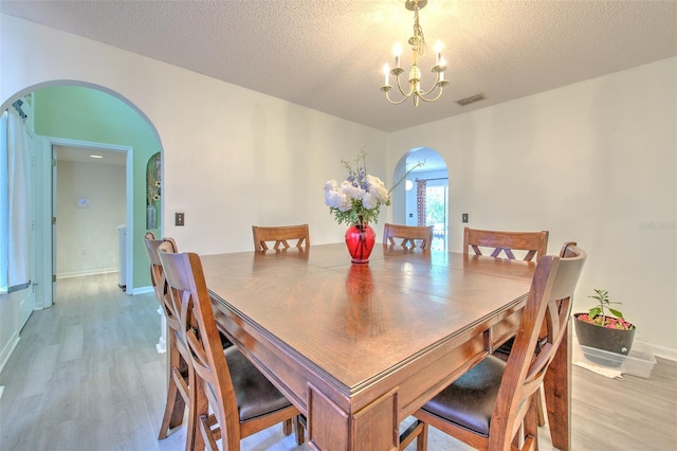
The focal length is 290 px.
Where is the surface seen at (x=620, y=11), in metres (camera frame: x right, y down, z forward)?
(1.62, -1.23, 1.67)

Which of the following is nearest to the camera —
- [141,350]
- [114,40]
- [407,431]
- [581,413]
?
[407,431]

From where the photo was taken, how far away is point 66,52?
6.20 feet

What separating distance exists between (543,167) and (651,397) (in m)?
1.92

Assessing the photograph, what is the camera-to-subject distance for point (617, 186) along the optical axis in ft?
7.92

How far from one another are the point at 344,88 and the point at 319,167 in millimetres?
941

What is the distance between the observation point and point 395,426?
54cm

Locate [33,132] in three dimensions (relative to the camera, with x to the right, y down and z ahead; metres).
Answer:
(-3.19, -0.97, 3.04)

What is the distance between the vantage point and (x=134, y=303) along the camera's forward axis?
3.61m

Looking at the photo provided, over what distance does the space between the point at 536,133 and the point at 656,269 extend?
147 cm

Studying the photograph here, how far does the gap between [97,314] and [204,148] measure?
2.31 meters

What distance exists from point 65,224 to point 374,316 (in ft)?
21.3

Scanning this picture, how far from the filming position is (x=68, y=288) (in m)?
4.30

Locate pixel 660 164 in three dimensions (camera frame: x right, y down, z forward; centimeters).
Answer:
(249, -47, 224)

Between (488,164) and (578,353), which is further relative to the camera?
(488,164)

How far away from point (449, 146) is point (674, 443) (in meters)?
2.91

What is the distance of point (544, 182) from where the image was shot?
281 centimetres

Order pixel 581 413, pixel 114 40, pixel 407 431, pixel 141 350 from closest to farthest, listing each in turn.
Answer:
pixel 407 431 → pixel 581 413 → pixel 114 40 → pixel 141 350

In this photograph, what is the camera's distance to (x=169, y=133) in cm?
230

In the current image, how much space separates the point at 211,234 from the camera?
2539mm

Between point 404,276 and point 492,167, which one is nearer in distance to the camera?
point 404,276

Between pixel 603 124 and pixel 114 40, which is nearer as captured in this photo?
pixel 114 40

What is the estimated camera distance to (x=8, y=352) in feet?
7.23
